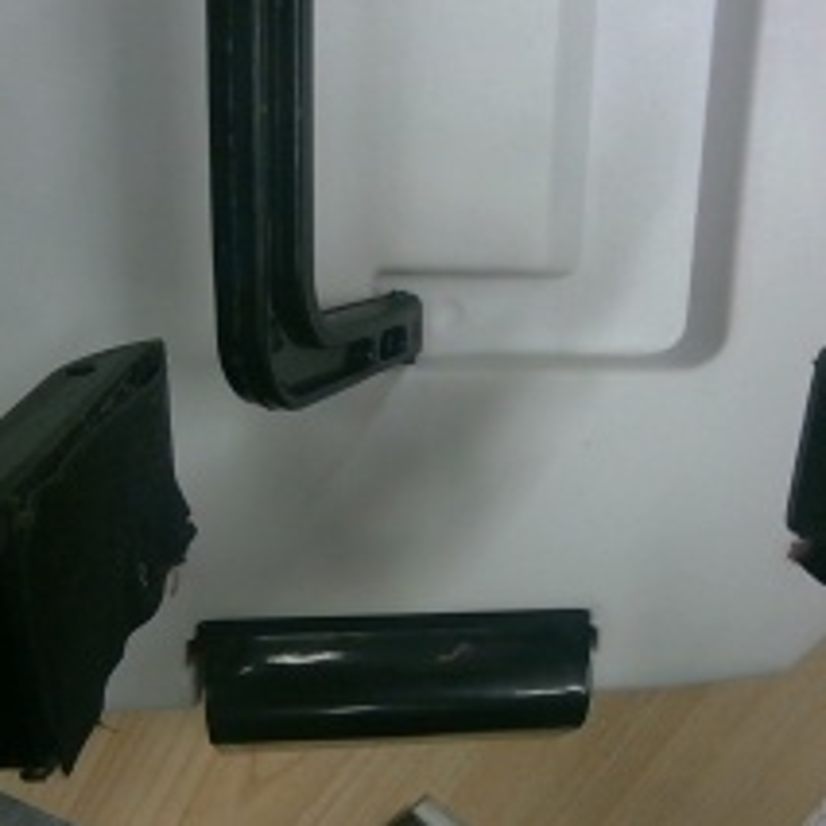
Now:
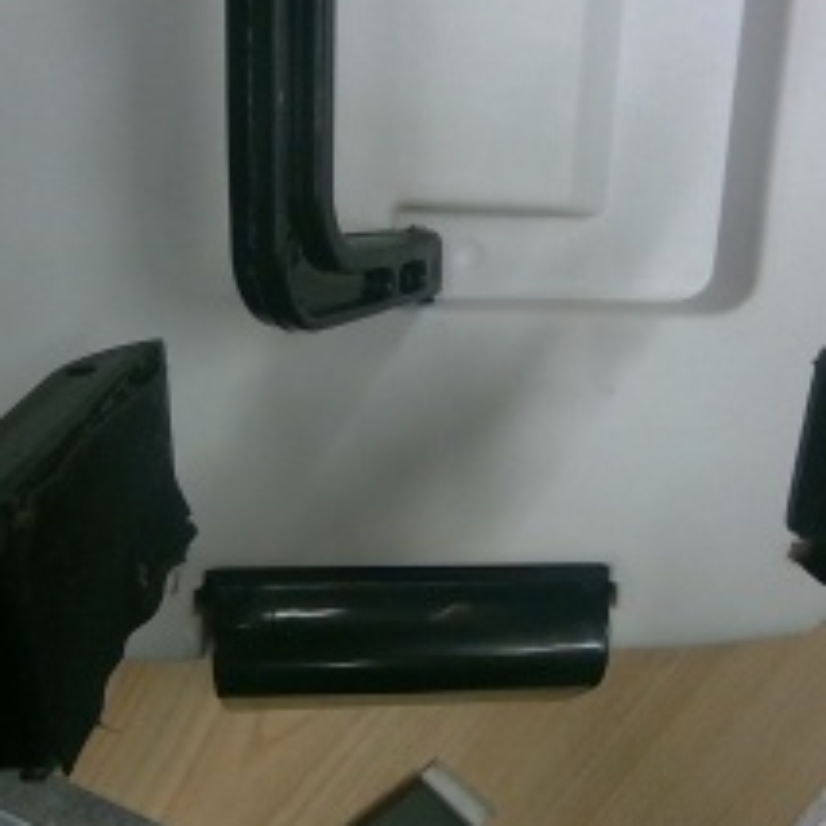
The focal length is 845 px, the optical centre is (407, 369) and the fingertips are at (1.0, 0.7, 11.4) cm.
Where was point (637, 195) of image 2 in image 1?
[611, 252]
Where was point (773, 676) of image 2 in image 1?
[754, 712]
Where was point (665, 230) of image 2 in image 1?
[638, 285]
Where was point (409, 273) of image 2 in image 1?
[389, 339]
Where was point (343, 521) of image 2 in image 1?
[334, 572]
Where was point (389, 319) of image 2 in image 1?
[372, 384]
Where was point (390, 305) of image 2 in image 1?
[372, 372]
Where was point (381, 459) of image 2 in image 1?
[368, 513]
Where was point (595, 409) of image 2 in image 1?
[575, 461]
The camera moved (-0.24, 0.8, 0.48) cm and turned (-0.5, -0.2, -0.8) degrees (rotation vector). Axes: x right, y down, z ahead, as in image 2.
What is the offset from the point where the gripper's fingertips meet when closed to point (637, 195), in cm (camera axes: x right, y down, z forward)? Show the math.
Same point in image 1: (611, 252)
Lens distortion: small
Corrected for the turn = (611, 252) rotated by (0.5, 0.2, 0.8) degrees = (616, 247)
Shift in y = 247 − 195 = 52 px
Pixels from centre = 247 − 369 = -122 px
Depth = (focal length × move down − pixels from centre × move ahead) ÷ shift = (845 × 0.8 − (-122) × 0.48) ÷ 52 = (676 − (-58.56)) ÷ 52 = 734.56 ÷ 52 = 14.1 cm
Right of the camera = (x − centre x) × depth ÷ focal length = (637 − 407) × 14.1 ÷ 845 = 3.8 cm
Down from the camera = (y − centre y) × depth ÷ focal length = (195 − 369) × 14.1 ÷ 845 = -2.9 cm
From the fingertips = (right, down, depth) − fingertips = (3.8, -2.9, 14.1) − (1.0, 0.7, 11.4) = (2.8, -3.6, 2.7) cm
Between the fingers? no
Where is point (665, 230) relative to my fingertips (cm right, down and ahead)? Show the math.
Same point in image 1: (638, 285)
Lens distortion: small
Corrected for the turn = (638, 285) rotated by (0.5, 0.2, 0.8) degrees = (643, 281)
Shift in y = 281 − 230 = 51 px
Pixels from centre = 281 − 369 = -88 px
Depth = (focal length × move down − pixels from centre × move ahead) ÷ shift = (845 × 0.8 − (-88) × 0.48) ÷ 51 = (676 − (-42.24)) ÷ 51 = 718.24 ÷ 51 = 14.1 cm
Right of the camera = (x − centre x) × depth ÷ focal length = (665 − 407) × 14.1 ÷ 845 = 4.3 cm
Down from the camera = (y − centre y) × depth ÷ focal length = (230 − 369) × 14.1 ÷ 845 = -2.3 cm
From the fingertips = (right, down, depth) − fingertips = (4.3, -2.3, 14.1) − (1.0, 0.7, 11.4) = (3.3, -3.0, 2.7) cm
Between the fingers? no
